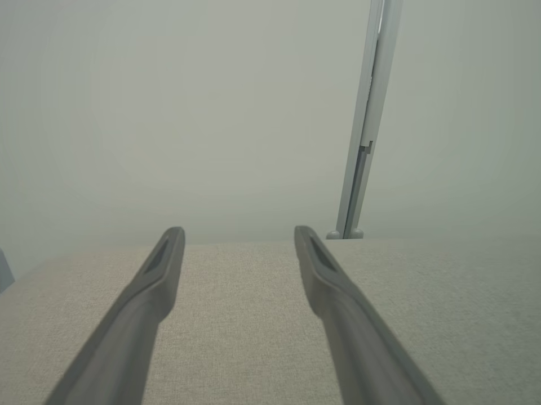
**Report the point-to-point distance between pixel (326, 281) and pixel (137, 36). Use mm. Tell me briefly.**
Estimated: 701 mm.

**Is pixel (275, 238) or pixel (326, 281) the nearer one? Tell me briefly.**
Pixel (326, 281), it seems.

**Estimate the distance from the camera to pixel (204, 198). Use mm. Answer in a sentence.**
The depth is 735 mm.

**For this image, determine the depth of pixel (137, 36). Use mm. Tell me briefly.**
Maybe 581 mm.

